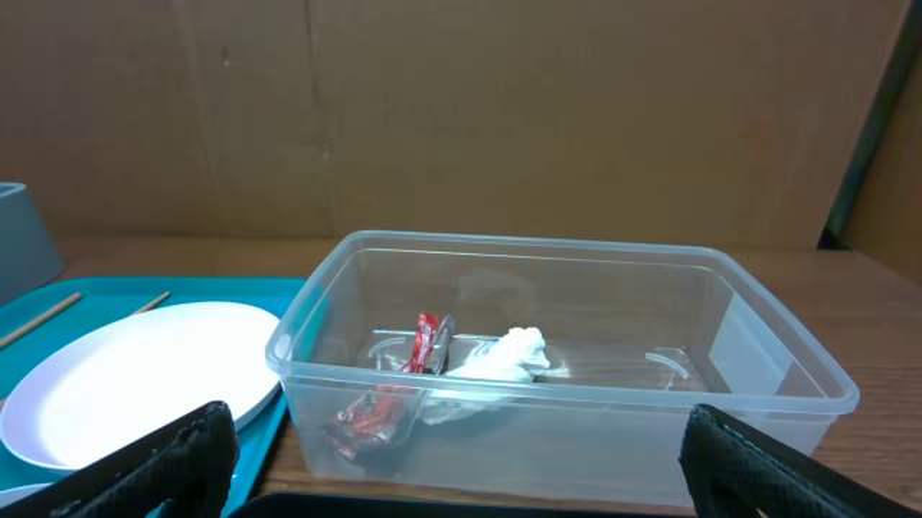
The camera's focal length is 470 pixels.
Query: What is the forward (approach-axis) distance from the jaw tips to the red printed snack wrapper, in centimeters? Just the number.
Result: 13.4
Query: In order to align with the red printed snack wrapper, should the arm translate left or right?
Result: left
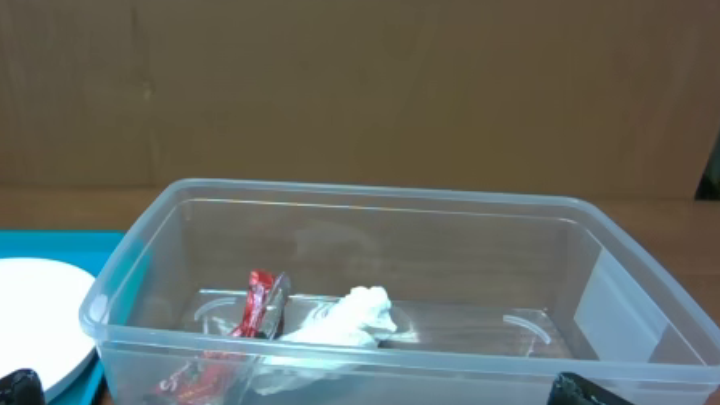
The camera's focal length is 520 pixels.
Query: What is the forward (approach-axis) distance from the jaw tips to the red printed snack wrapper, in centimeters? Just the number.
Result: 13.2
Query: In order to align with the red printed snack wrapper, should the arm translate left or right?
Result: left
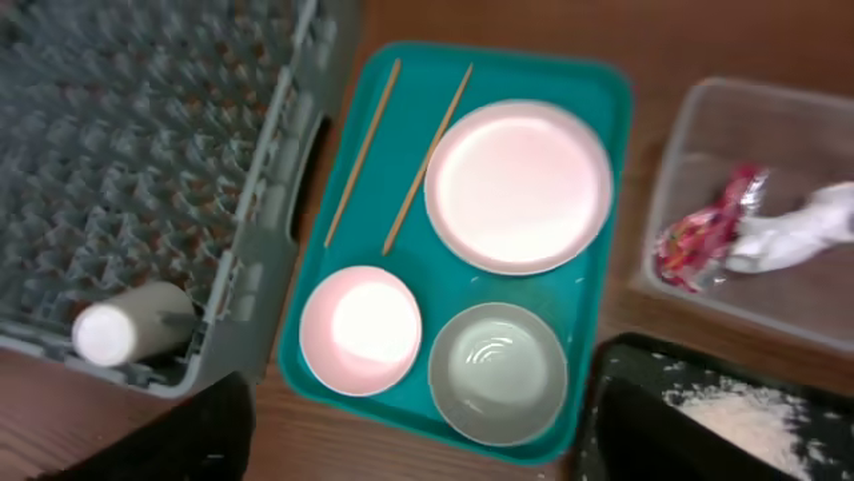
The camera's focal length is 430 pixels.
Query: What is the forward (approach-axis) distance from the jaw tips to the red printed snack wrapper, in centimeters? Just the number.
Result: 29.5
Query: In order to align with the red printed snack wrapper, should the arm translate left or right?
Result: right
